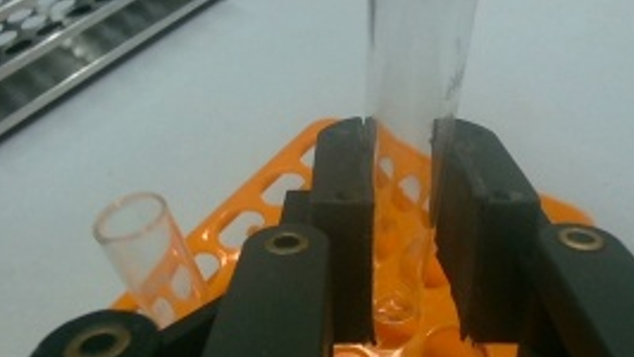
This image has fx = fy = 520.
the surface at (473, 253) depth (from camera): 7.7 centimetres
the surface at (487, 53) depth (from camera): 30.6 centimetres
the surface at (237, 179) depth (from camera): 28.3 centimetres
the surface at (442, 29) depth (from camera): 6.2 centimetres
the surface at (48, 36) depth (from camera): 35.5 centimetres
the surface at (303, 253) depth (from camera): 6.9 centimetres
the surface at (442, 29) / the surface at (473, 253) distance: 3.4 centimetres
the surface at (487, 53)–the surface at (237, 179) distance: 16.6 centimetres
